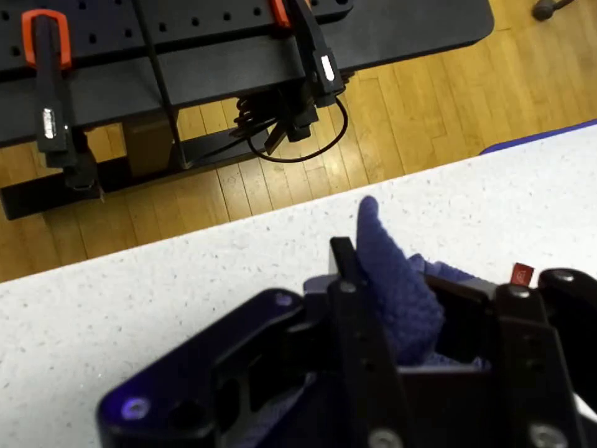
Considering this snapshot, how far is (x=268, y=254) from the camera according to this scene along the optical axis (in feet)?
0.949

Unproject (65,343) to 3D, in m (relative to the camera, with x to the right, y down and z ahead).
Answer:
(-0.129, 0.066, 0.244)

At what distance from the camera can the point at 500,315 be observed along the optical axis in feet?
0.359

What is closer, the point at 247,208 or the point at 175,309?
the point at 175,309

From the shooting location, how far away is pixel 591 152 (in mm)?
389

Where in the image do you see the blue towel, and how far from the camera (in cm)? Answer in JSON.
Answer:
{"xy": [402, 301], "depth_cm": 12.3}

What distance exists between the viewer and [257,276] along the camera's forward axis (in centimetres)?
28.5

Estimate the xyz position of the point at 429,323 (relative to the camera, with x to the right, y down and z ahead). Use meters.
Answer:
(0.030, 0.023, 0.108)

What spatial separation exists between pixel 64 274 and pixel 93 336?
0.038 m

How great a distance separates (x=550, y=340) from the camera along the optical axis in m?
0.095

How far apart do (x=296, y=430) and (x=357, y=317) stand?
33 mm

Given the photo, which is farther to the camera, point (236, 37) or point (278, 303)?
point (236, 37)

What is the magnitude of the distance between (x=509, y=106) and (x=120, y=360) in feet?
4.829

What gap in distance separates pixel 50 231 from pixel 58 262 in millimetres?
73

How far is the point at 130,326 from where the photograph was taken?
10.10 inches

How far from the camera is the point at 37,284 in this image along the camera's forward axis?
24.3cm

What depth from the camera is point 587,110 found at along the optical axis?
1.556 m

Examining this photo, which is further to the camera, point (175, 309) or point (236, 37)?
point (236, 37)
